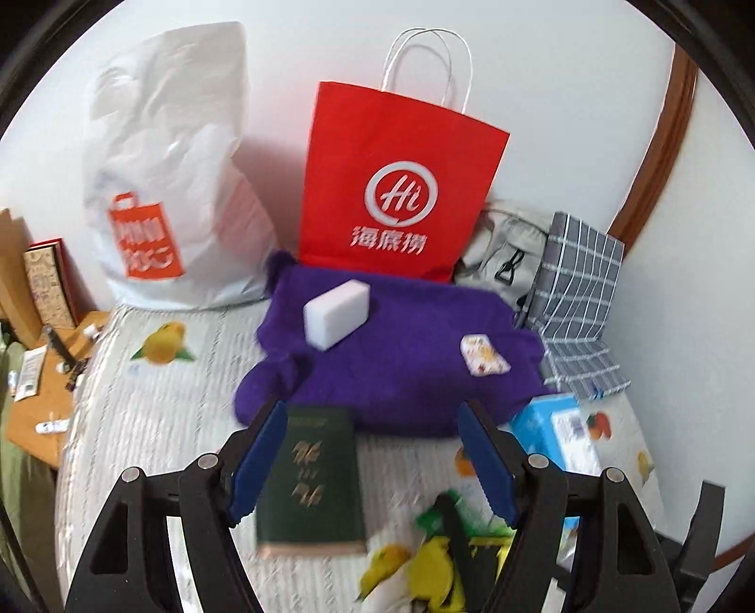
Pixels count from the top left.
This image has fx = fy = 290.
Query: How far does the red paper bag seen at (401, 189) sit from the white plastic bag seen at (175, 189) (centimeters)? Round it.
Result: approx 24 cm
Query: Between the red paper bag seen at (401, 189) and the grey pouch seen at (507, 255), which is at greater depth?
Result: The grey pouch is the more distant one.
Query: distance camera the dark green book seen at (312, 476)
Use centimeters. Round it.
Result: Close to 18 cm.
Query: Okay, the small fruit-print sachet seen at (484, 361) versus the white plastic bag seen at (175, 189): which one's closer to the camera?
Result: That's the white plastic bag.
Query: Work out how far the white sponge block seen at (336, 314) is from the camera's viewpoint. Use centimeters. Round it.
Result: Looks like 30 cm.
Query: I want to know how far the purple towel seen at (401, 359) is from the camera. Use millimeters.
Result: Estimated at 349 mm.
